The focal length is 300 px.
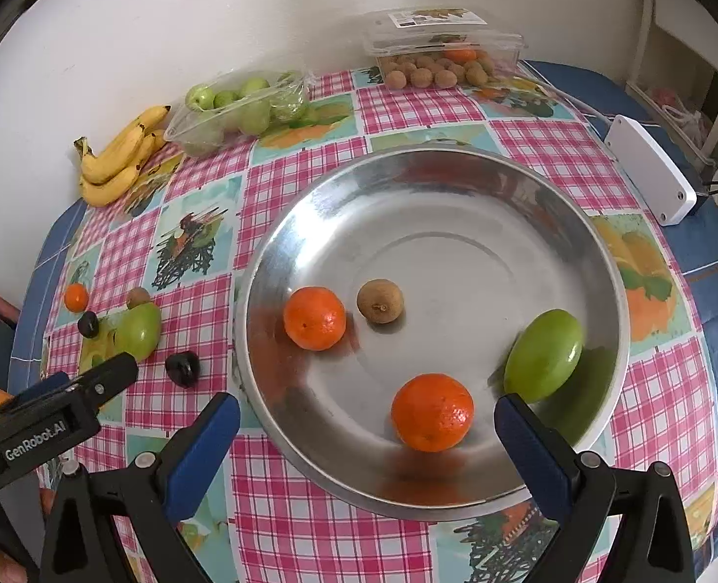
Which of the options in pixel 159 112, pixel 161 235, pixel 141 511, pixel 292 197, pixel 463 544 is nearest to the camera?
pixel 141 511

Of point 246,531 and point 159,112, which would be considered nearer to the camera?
point 246,531

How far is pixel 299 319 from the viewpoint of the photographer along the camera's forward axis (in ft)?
0.556

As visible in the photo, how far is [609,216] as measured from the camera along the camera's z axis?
0.188 m

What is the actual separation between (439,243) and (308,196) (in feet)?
0.321

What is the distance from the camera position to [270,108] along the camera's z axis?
28.1 centimetres

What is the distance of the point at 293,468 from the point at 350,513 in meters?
0.045

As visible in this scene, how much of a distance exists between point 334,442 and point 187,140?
1.157 ft

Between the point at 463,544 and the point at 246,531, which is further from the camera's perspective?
the point at 246,531

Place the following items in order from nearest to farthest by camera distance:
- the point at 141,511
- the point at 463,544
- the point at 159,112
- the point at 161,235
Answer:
the point at 141,511
the point at 463,544
the point at 161,235
the point at 159,112

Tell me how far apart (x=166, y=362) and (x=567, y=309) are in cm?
28.4

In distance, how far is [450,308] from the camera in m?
0.186

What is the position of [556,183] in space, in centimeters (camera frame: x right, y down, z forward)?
(17.1, -9.7, 21.2)

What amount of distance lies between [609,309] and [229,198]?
330 millimetres

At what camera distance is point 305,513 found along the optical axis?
146mm

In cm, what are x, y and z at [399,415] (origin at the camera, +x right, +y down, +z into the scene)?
(1.9, 6.0, 13.7)

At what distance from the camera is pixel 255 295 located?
7.24 inches

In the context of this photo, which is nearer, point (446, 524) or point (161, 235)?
point (446, 524)

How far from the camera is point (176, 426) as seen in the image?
18.7 centimetres

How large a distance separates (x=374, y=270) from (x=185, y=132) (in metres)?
0.280

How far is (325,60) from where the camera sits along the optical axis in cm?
35.3

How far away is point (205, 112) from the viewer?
1.073 ft

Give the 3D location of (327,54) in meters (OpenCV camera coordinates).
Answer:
(-0.048, -0.351, 0.345)
